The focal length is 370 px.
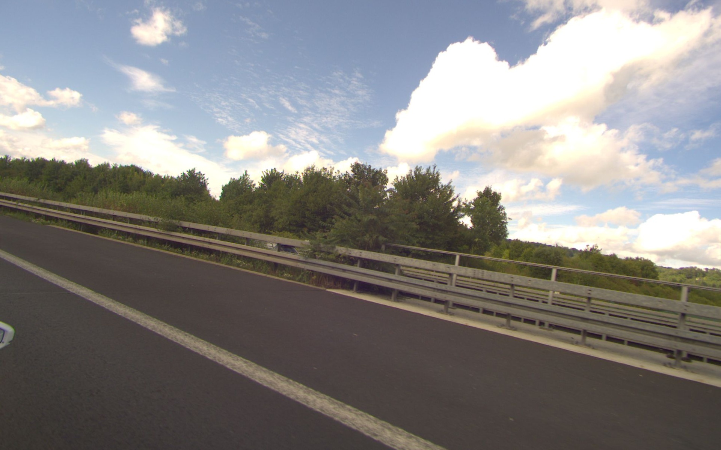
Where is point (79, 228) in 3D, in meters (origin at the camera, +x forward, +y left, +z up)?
(17.33, 13.21, 0.29)

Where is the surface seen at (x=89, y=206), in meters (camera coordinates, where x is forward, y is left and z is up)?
(16.88, 12.41, 1.26)

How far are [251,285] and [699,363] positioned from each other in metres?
8.92

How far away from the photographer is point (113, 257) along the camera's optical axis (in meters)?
10.1

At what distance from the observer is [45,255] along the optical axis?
8907mm

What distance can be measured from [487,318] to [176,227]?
1075cm

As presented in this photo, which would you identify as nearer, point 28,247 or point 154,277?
point 154,277

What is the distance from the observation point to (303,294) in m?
8.37

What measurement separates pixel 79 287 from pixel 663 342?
9584 mm

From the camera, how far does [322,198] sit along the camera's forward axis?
123ft

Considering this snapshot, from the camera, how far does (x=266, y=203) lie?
138ft

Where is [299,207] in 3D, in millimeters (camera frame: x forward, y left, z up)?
(38236, 6432, 2701)

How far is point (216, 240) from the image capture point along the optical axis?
38.9 feet

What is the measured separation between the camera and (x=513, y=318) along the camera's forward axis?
7.48 m

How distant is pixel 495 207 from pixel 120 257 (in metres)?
35.7

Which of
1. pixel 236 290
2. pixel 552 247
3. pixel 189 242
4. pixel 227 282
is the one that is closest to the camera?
pixel 236 290

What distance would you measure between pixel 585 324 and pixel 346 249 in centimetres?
546

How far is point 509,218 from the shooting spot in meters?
39.1

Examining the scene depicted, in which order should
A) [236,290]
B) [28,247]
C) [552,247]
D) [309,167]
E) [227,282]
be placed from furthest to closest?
[552,247] → [309,167] → [28,247] → [227,282] → [236,290]

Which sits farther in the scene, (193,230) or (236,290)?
(193,230)

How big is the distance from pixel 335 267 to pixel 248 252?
3195mm

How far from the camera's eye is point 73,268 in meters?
7.71

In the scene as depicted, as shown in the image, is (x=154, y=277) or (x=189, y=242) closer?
(x=154, y=277)
